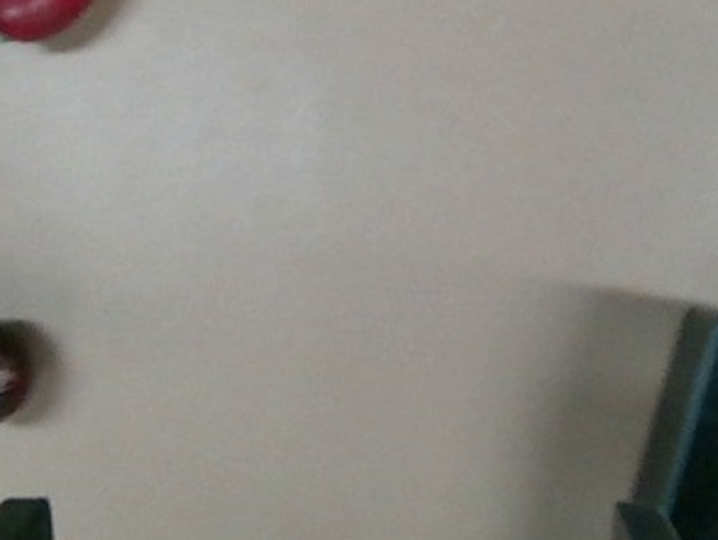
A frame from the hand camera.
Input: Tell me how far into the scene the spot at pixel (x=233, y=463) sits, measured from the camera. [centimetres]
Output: 55.6 cm
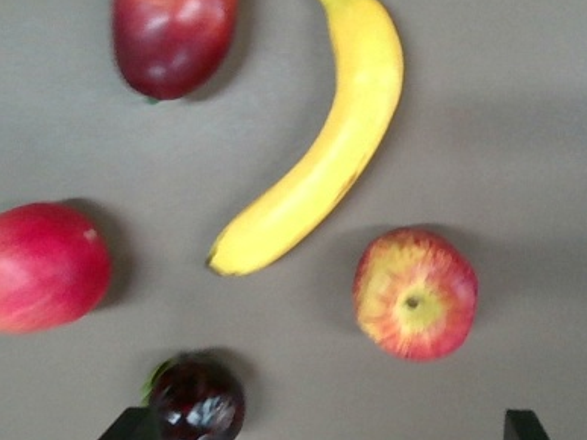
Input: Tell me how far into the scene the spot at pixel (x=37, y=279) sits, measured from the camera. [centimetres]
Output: 33.7 cm
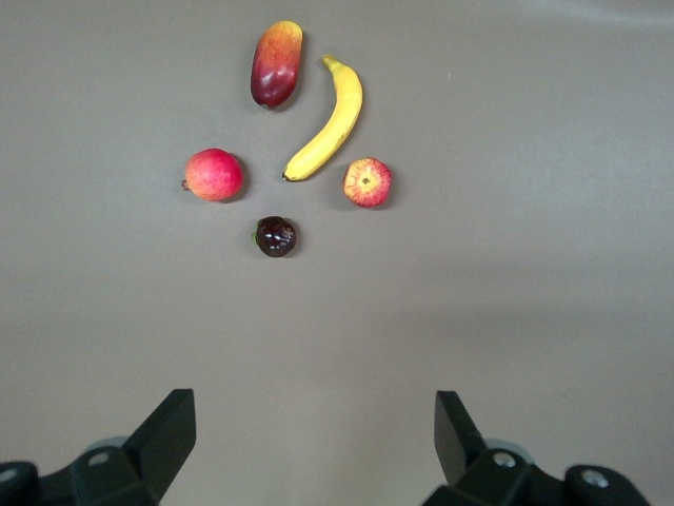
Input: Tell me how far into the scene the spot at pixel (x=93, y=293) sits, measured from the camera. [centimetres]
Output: 65.8 cm
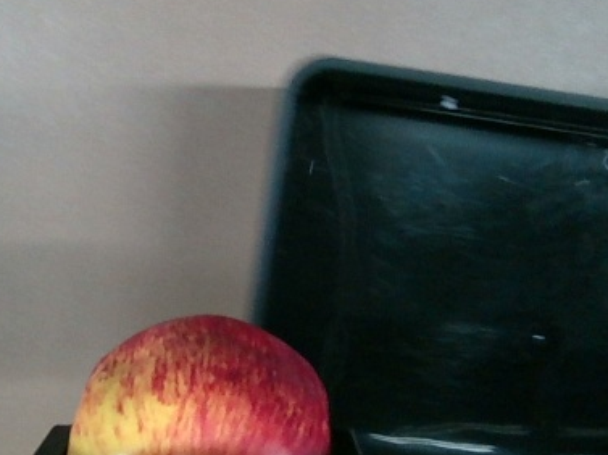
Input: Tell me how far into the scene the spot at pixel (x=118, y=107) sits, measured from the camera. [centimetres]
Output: 29.3 cm
